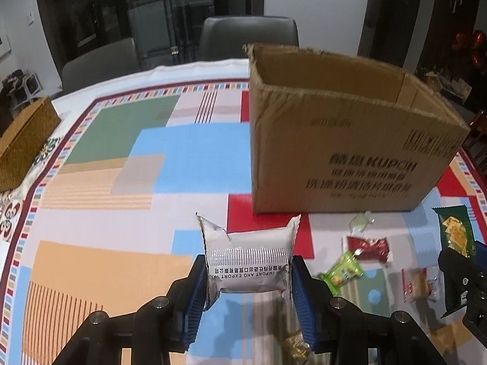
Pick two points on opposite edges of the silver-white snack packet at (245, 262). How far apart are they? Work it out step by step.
True span ≈ 3.9 cm
Endpoints: (206, 262), (290, 262)
Span in the image = 290 - 206 = 84 px
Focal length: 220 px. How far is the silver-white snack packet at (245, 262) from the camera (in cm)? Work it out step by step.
Depth = focal length · true span / span in the image = 220 · 3.9 / 84 = 10.2 cm
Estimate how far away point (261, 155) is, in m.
0.183
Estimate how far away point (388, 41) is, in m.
1.947
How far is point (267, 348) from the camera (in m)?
0.179
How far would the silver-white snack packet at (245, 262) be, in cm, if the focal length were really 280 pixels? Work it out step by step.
Depth = focal length · true span / span in the image = 280 · 3.9 / 84 = 13.0 cm
